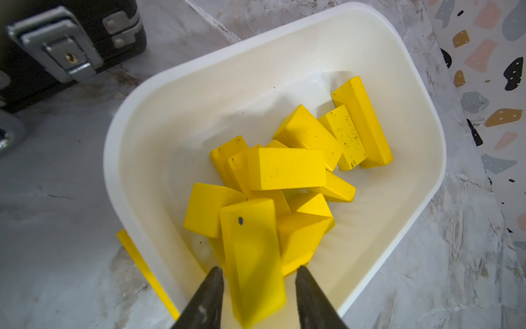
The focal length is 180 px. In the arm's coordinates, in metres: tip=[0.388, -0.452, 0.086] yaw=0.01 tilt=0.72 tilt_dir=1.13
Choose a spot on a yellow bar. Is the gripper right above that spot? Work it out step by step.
Yellow bar: at (252, 256)
Going straight down, the gripper lands at: (257, 273)
Gap right in the image ≈ -0.003 m
Gap up in the image ≈ 0.008 m
Image right, in the arm's axes = (cos(yaw), sin(yaw)) = (cos(0.01), sin(0.01)) = (1.000, 0.010)
Image up, in the arm's axes = (-sin(yaw), cos(yaw)) = (-0.010, 1.000)
Move = gap right * image right + gap up * image up = -0.003 * (1.000, 0.010) + 0.008 * (-0.010, 1.000) = (-0.003, 0.008) m
Goal = tip + move = (0.388, -0.452) + (-0.003, 0.008) = (0.385, -0.444) m
Distance to move = sqrt((-0.003)^2 + 0.008^2) = 0.009 m
Lined up (within 0.02 m)? 0.009 < 0.02, so yes
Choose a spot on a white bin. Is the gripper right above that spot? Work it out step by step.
White bin: at (176, 119)
Going straight down, the gripper lands at: (257, 273)
Gap right in the image ≈ -0.047 m
Gap up in the image ≈ 0.087 m
Image right, in the arm's axes = (cos(yaw), sin(yaw)) = (cos(0.01), sin(0.01)) = (1.000, 0.010)
Image up, in the arm's axes = (-sin(yaw), cos(yaw)) = (-0.010, 1.000)
Move = gap right * image right + gap up * image up = -0.047 * (1.000, 0.010) + 0.087 * (-0.010, 1.000) = (-0.048, 0.087) m
Goal = tip + move = (0.388, -0.452) + (-0.048, 0.087) = (0.340, -0.365) m
Distance to move = sqrt((-0.048)^2 + 0.087^2) = 0.099 m
Lined up (within 0.02 m)? 0.099 >= 0.02, so no
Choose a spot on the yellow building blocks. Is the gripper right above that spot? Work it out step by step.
Yellow building blocks: at (286, 167)
Going straight down, the gripper lands at: (257, 273)
Gap right in the image ≈ 0.023 m
Gap up in the image ≈ 0.055 m
Image right, in the arm's axes = (cos(yaw), sin(yaw)) = (cos(0.01), sin(0.01)) = (1.000, 0.010)
Image up, in the arm's axes = (-sin(yaw), cos(yaw)) = (-0.010, 1.000)
Move = gap right * image right + gap up * image up = 0.023 * (1.000, 0.010) + 0.055 * (-0.010, 1.000) = (0.022, 0.055) m
Goal = tip + move = (0.388, -0.452) + (0.022, 0.055) = (0.410, -0.397) m
Distance to move = sqrt(0.022^2 + 0.055^2) = 0.059 m
Lined up (within 0.02 m)? 0.059 >= 0.02, so no
